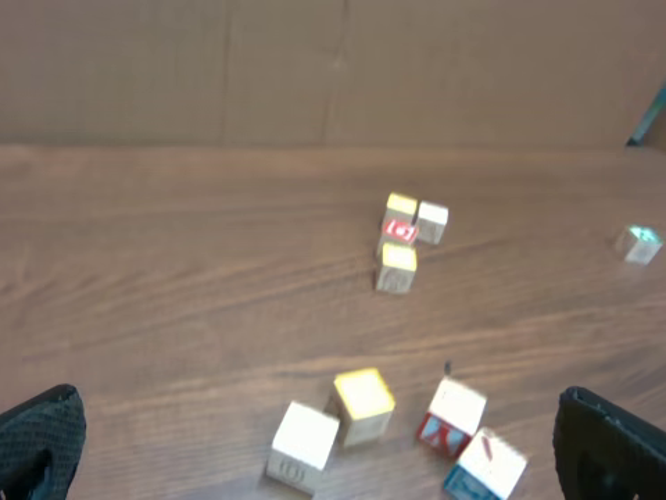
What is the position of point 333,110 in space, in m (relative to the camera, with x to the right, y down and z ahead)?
(0.000, -0.195, 0.633)

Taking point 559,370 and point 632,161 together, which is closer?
point 559,370

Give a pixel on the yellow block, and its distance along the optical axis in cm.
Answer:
[362, 400], 27.7 cm

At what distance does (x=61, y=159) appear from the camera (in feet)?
1.614

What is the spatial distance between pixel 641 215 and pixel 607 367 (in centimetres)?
37.2

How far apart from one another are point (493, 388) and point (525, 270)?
0.602 ft

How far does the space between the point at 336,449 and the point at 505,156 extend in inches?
24.35

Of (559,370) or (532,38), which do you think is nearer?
(559,370)

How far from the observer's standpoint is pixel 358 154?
64.7 cm

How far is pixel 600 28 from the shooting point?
0.721 metres

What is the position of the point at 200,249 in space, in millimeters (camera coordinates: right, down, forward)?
(-122, -1, 411)

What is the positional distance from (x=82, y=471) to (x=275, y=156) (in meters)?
0.541

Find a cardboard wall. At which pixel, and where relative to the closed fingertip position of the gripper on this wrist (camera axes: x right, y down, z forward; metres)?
[282, 70], offset (-0.060, -0.264, 0.479)

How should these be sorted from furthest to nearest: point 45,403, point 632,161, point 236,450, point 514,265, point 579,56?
point 632,161
point 579,56
point 514,265
point 236,450
point 45,403

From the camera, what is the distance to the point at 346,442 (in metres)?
0.280

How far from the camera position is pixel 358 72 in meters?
0.615

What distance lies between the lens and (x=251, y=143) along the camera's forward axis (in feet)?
2.018

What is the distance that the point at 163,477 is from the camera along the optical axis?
24.4 centimetres

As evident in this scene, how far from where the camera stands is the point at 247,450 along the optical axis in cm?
26.6

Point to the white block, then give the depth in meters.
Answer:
(304, 443), 0.245 meters
